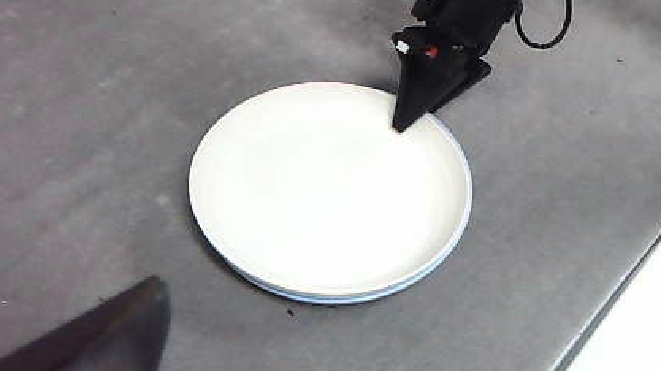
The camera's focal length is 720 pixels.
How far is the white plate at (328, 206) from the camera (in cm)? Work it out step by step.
Physical span ≈ 20.8 cm
Opposite edges: (189, 192), (471, 192)
Span in pixels = 471 - 189 = 282 px
Depth = focal length · physical span / span in pixels = 720 · 20.8 / 282 = 53.1 cm
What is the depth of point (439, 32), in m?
0.566
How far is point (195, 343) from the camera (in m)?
0.467
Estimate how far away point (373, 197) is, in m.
0.549
